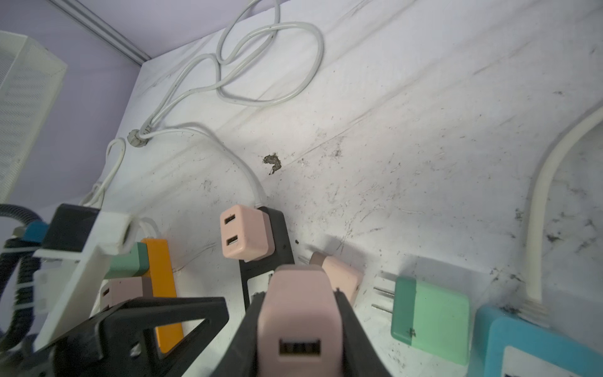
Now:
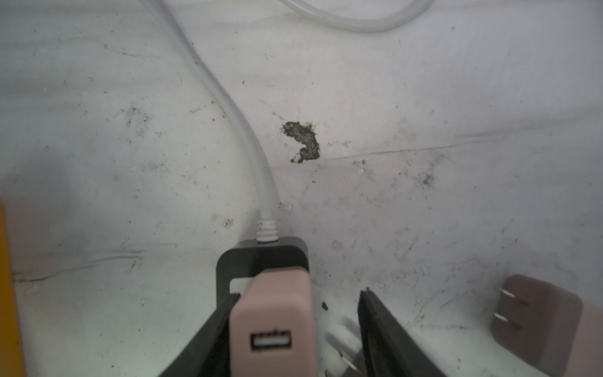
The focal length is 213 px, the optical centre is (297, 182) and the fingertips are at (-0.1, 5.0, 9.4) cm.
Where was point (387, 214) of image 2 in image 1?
[319, 180]
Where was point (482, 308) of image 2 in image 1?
[388, 213]
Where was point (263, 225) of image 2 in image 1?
[255, 206]
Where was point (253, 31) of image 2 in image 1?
[245, 124]
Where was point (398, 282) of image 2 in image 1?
[333, 215]
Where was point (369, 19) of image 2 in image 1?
[292, 91]
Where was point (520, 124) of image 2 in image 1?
[384, 98]
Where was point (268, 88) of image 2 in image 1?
[254, 145]
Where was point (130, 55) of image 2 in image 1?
[202, 159]
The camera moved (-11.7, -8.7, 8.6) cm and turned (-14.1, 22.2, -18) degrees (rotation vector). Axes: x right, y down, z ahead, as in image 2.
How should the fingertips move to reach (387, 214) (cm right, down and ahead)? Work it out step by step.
Match in image 1: (319, 180)
Lens distortion: small
Corrected for the turn = (319, 180) rotated by (14.1, -22.2, 18) degrees = (243, 119)
Disparity in x = 243 − 387 = -144 px
Pixels from centre = 243 − 297 = -54 px
Depth = (focal length × move right − pixels from centre × move ahead) ÷ disparity = (213 × (-11.7) − (-54) × 8.6) ÷ (-144) = (-2492.1 − (-464.4)) ÷ (-144) = -2027.7 ÷ (-144) = 14.1 cm
Right of the camera = (x − centre x) × depth ÷ focal length = (387 − 297) × 14.1 ÷ 213 = 6.0 cm
Down from the camera = (y − centre y) × depth ÷ focal length = (214 − 182) × 14.1 ÷ 213 = 2.1 cm
Offset = (right, down, depth) − fingertips = (6.0, 2.1, 14.1) − (-0.1, 5.0, 9.4) = (6.1, -2.9, 4.7) cm
Would closing now pinch that exact spot? no
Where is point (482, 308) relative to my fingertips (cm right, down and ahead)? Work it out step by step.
Match in image 1: (388, 213)
Lens distortion: small
Corrected for the turn = (388, 213) rotated by (14.1, -22.2, 18) degrees = (296, 172)
Disparity in x = 296 − 482 = -186 px
Pixels from centre = 296 − 297 = -1 px
Depth = (focal length × move right − pixels from centre × move ahead) ÷ disparity = (213 × (-11.7) − (-1) × 8.6) ÷ (-186) = (-2492.1 − (-8.6)) ÷ (-186) = -2483.5 ÷ (-186) = 13.4 cm
Right of the camera ≈ 11.7 cm
Down from the camera ≈ 7.5 cm
Offset = (right, down, depth) − fingertips = (11.7, 7.5, 13.4) − (-0.1, 5.0, 9.4) = (11.8, 2.5, 4.0) cm
Would closing now pinch that exact spot? no
